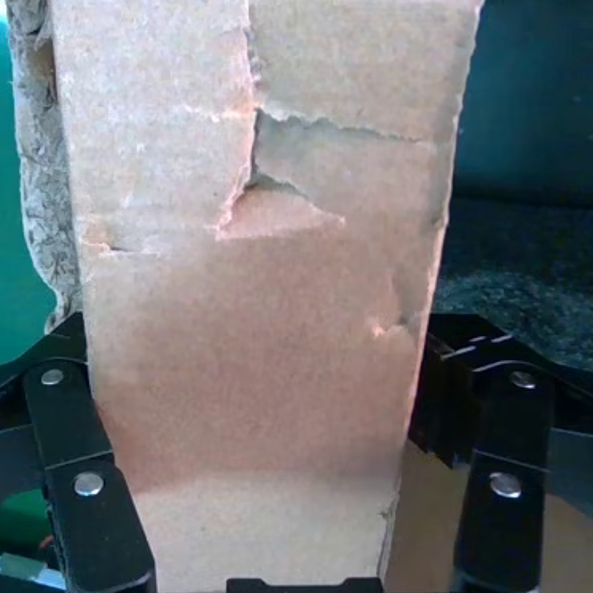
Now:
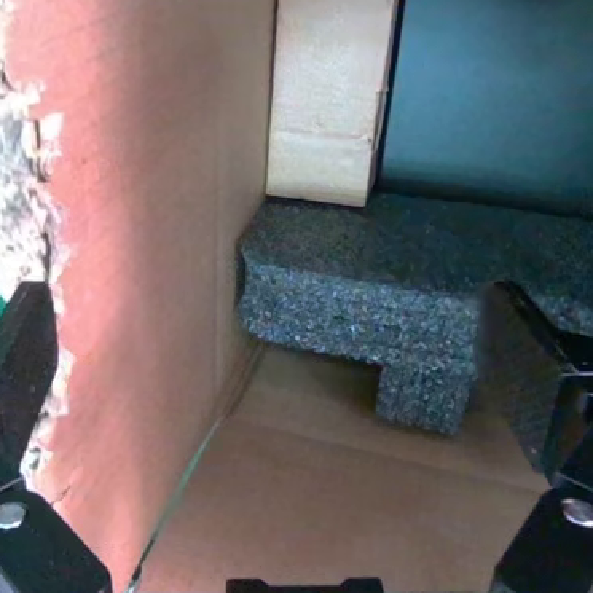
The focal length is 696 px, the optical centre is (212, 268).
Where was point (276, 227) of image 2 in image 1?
hidden
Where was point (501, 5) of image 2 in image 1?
hidden
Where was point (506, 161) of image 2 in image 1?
[464, 155]
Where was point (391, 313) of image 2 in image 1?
hidden
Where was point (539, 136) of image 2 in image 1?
[492, 132]
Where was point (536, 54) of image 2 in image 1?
[486, 60]
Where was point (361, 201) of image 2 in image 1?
hidden
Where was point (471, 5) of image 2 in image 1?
hidden
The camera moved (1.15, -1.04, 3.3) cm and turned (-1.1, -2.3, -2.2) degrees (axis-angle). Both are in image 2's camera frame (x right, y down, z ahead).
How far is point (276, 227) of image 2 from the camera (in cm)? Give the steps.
Match in image 1: hidden, so can't triangulate
Depth: about 33.2 cm
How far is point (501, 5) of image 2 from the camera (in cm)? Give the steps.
Match in image 1: hidden, so can't triangulate
Depth: about 29.5 cm
